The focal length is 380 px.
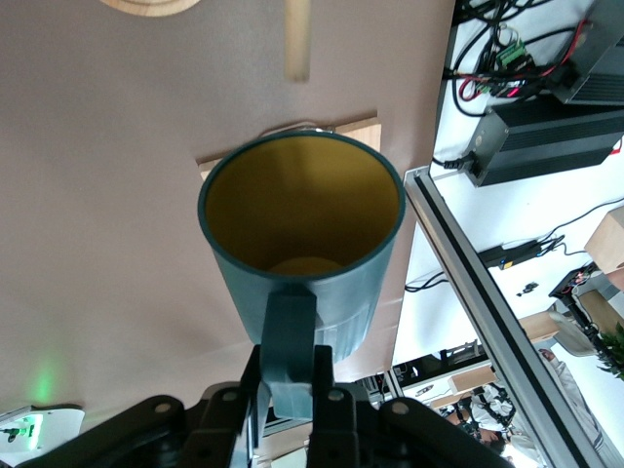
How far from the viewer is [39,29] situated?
1.044ft

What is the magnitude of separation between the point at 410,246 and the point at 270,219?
0.644m

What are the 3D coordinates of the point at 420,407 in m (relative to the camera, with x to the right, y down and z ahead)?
(0.031, 0.050, 0.110)

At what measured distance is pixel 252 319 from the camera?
0.520ft

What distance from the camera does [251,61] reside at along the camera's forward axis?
0.391 m

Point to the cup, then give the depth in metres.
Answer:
(302, 244), 0.226 metres

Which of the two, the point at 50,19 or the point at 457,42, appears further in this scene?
the point at 457,42

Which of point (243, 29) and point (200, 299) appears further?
point (200, 299)

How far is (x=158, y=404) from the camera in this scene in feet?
0.364

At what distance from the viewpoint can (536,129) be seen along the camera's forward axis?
52.6 centimetres

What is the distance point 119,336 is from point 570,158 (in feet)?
2.949

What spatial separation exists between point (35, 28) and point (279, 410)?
370mm

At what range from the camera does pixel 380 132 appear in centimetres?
49.7

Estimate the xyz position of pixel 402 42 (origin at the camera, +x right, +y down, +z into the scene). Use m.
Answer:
(0.097, -0.219, 0.419)

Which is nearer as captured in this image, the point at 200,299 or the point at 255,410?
the point at 255,410

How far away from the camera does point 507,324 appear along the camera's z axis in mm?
459

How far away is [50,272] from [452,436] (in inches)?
25.01

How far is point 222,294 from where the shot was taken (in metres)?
0.754
